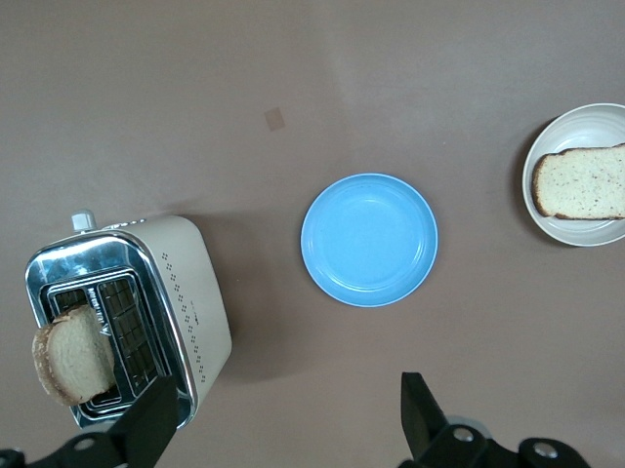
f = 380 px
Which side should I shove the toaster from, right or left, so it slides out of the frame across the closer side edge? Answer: Right
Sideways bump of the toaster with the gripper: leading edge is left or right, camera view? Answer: Left
